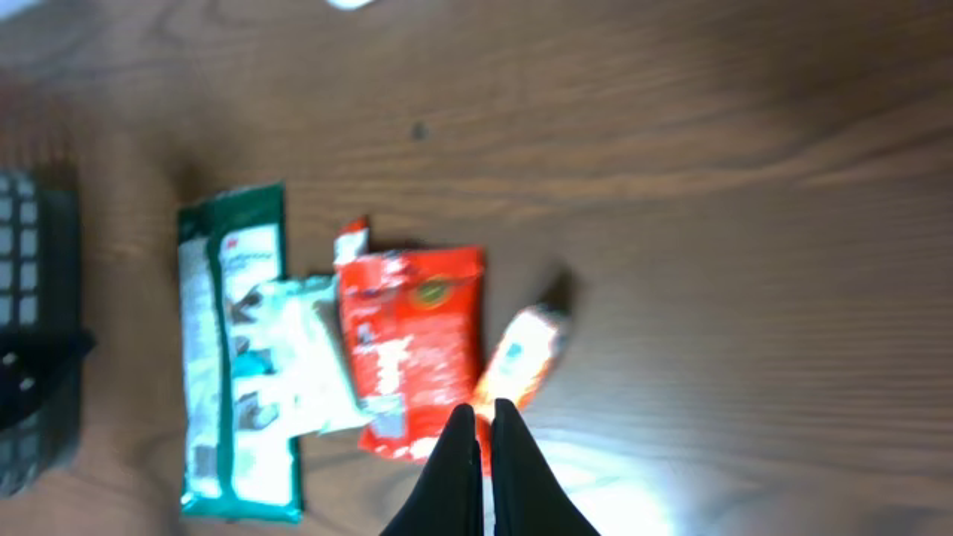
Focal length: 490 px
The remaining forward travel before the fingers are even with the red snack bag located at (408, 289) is 247 mm.
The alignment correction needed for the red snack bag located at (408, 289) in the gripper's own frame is 49 mm to the left and 94 mm down.
